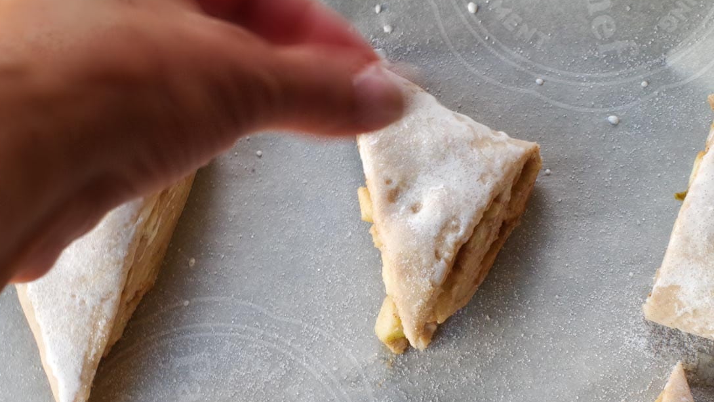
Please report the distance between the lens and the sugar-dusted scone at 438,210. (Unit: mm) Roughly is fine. About 365 mm.
